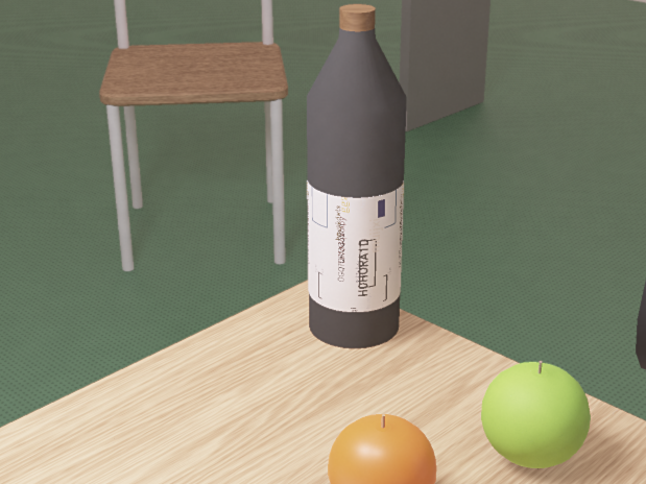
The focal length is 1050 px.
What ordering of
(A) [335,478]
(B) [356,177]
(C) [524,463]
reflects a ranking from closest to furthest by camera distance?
(A) [335,478] → (C) [524,463] → (B) [356,177]

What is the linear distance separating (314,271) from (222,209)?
6.557 feet

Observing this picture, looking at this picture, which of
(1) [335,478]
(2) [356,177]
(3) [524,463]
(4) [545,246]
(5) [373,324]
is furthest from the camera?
(4) [545,246]

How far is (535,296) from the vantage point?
2494mm

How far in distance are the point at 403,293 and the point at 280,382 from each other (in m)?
1.589

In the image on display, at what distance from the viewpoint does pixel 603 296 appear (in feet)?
8.180

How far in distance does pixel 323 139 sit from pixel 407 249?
182.9cm

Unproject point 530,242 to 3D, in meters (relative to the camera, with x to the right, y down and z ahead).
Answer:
(0.545, 0.001, 2.755)

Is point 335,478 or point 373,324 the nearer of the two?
point 335,478

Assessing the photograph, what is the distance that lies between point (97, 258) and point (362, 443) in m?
2.033

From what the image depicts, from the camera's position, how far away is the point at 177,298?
249.2 centimetres

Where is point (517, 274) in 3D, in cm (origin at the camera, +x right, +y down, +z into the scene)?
(47.9, 8.1, 259.4)

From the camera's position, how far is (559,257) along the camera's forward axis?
8.790 feet

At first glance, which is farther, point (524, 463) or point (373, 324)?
point (373, 324)

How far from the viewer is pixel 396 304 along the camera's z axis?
0.993 meters

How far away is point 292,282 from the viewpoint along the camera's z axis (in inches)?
100.94

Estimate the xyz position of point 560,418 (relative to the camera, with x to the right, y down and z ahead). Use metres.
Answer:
(0.178, 0.132, 0.786)

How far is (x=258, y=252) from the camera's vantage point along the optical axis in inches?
106.55

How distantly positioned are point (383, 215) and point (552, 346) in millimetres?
1454

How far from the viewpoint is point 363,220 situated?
92.9cm

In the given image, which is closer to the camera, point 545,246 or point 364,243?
point 364,243

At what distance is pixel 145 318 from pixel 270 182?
27.58 inches

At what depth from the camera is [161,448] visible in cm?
85.3
